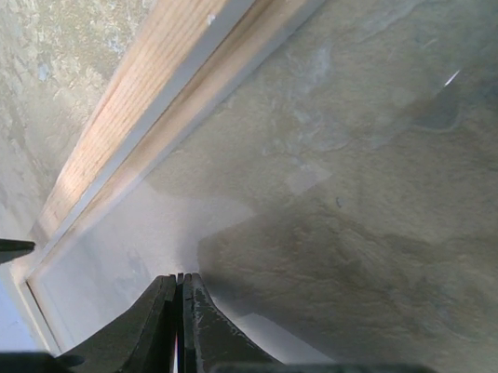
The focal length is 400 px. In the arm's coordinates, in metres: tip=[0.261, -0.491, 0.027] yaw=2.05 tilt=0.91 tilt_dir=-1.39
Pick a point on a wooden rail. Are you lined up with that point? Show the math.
Wooden rail: pixel (144, 110)
Spot straight below the gripper: (195, 274)
Error right in the picture ~ -0.024 m
Error up in the picture ~ 0.058 m
Picture right, in the arm's axes = (cos(yaw), sin(yaw)) = (cos(2.05), sin(2.05)) = (-0.461, 0.887)
Picture up, in the arm's axes = (-sin(yaw), cos(yaw)) = (-0.887, -0.461)
Move = error right * picture right + error up * picture up = -0.024 * (-0.461, 0.887) + 0.058 * (-0.887, -0.461) = (-0.040, -0.048) m
Goal = tip + move = (0.261, -0.491) + (-0.040, -0.048) = (0.221, -0.539) m
Length of the move = sqrt((-0.040)**2 + (-0.048)**2) = 0.062 m
Lined up (within 0.02 m)? 0.062 >= 0.02, so no
